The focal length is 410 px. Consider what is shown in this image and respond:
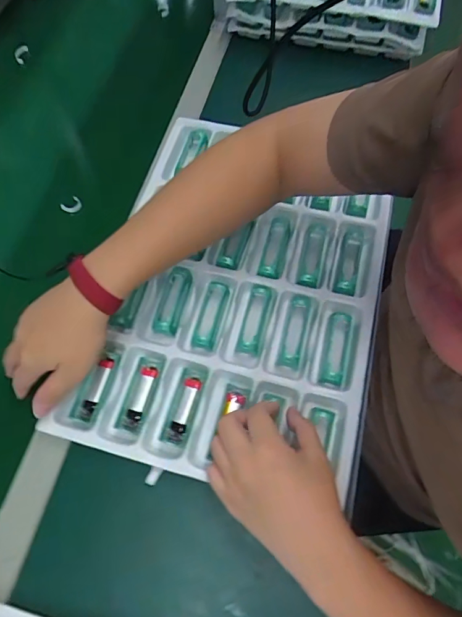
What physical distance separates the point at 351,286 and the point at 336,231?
0.279 feet

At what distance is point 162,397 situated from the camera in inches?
17.24

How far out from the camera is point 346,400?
43.2 cm

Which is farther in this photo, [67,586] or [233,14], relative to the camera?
[233,14]

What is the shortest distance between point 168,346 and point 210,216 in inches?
6.00

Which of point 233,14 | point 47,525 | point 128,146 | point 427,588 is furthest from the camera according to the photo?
point 427,588

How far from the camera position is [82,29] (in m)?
1.144

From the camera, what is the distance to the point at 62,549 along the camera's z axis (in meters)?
0.391

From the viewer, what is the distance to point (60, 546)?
0.392 meters

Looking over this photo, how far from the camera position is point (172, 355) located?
1.496 ft

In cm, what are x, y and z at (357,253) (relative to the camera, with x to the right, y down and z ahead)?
(16.1, -6.9, 52.1)

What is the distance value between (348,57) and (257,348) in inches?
21.09

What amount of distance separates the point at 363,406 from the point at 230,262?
0.222m

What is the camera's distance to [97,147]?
727mm

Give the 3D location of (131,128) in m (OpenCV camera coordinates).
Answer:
(-0.182, -0.328, 0.749)

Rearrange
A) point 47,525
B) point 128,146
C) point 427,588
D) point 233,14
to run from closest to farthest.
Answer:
point 47,525
point 233,14
point 128,146
point 427,588

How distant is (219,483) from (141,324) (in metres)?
0.206

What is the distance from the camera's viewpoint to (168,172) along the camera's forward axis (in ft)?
1.895

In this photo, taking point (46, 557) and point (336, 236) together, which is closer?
point (46, 557)

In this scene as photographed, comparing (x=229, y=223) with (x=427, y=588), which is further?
(x=427, y=588)

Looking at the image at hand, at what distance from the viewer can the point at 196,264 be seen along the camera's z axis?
0.500 metres

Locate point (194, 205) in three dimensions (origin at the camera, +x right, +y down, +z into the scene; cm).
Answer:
(-3.5, -9.9, 39.4)

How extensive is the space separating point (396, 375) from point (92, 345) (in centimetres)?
31.5
